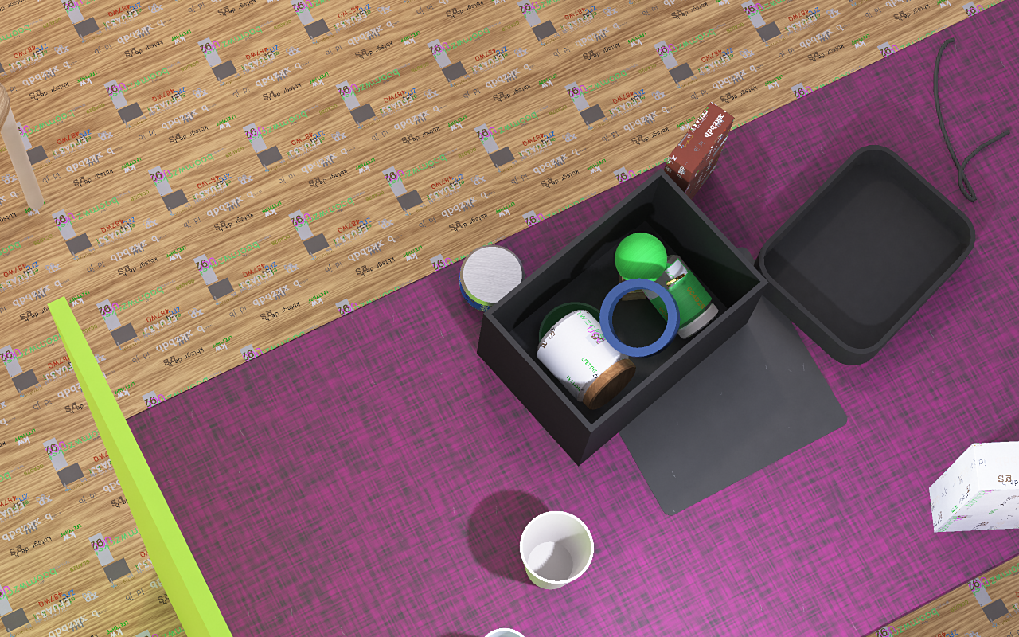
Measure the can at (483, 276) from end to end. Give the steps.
True size: about 8.6 cm
Opposite edges: (462, 294), (512, 253)
Size in the image = sqrt((512 - 462)^2 + (294 - 253)^2) = 65 px
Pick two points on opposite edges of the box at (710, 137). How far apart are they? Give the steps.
True size: about 11.0 cm
Opposite edges: (676, 182), (729, 113)
Size in the image = sqrt((729 - 676)^2 + (182 - 113)^2) = 87 px
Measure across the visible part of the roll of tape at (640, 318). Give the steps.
True size: about 10.2 cm
Opposite edges: (603, 300), (675, 336)
Size in the image = sqrt((675 - 603)^2 + (336 - 300)^2) = 80 px
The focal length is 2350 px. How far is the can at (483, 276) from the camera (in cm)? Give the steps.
Depth = focal length * true size / size in the image = 2350 * 8.6 / 65 = 310.9 cm
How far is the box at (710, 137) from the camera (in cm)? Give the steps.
Depth = focal length * true size / size in the image = 2350 * 11.0 / 87 = 297.1 cm
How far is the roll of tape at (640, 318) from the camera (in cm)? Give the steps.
Depth = focal length * true size / size in the image = 2350 * 10.2 / 80 = 299.6 cm
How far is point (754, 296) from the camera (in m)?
2.95
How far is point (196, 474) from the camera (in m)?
2.99
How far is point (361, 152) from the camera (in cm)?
411.6
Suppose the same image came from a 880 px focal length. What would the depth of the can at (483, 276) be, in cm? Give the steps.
Depth = focal length * true size / size in the image = 880 * 8.6 / 65 = 116.4 cm
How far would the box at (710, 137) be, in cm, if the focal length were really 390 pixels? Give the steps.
Depth = focal length * true size / size in the image = 390 * 11.0 / 87 = 49.3 cm
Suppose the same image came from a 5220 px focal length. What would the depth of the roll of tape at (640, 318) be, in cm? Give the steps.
Depth = focal length * true size / size in the image = 5220 * 10.2 / 80 = 665.5 cm
